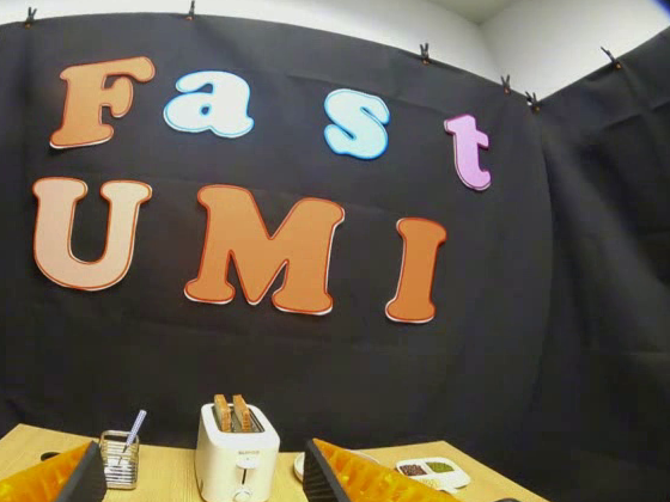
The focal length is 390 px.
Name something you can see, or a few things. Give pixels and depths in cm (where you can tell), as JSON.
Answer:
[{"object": "white dish", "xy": [434, 470], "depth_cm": 72.2}, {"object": "small glass", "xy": [121, 461]}, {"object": "white toaster", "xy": [237, 455], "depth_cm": 47.3}]

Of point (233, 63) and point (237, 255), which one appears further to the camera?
point (233, 63)

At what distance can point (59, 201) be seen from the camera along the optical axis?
2.359ft

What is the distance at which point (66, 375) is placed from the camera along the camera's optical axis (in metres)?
0.68

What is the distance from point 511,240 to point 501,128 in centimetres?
47.6

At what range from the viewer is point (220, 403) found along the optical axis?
0.60 m

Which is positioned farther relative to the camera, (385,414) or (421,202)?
(421,202)

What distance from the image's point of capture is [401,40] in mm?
1268

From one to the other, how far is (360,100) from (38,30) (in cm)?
100.4

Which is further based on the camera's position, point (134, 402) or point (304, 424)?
point (304, 424)

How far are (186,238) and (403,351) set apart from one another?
615 mm

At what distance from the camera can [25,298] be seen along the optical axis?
0.67 metres

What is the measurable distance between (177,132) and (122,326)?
1.791ft

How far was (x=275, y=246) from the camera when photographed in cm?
86.6

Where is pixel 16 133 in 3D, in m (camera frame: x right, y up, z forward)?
(-0.749, 0.372, 0.697)

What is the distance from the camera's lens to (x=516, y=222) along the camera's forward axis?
121.0cm

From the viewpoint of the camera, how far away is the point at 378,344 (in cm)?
93.2

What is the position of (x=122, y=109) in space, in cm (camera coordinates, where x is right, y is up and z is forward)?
(-49.4, 42.6, 81.9)
